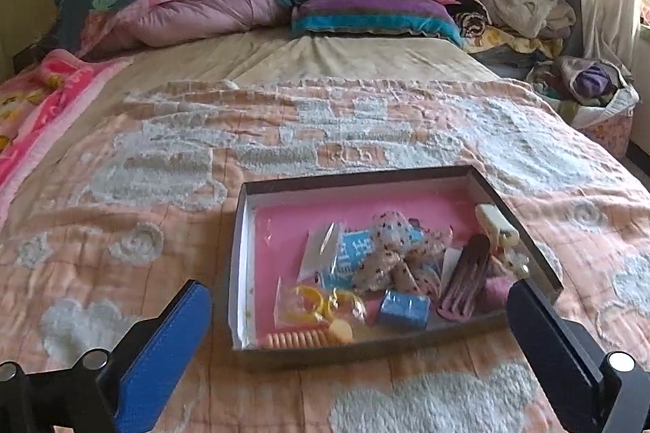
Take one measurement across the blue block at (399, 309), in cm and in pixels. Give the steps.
True span ≈ 4.3 cm
Endpoints: (379, 306), (429, 315)
Apparent span = √((429 - 379)² + (315 - 306)²) = 51 px
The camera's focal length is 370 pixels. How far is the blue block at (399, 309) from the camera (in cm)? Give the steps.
Depth = focal length × true span / apparent span = 370 × 4.3 / 51 = 31.2 cm
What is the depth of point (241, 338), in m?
0.28
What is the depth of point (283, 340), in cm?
27.5
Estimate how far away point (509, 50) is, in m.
1.62
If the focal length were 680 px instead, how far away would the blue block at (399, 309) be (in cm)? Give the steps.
Depth = focal length × true span / apparent span = 680 × 4.3 / 51 = 57.3 cm
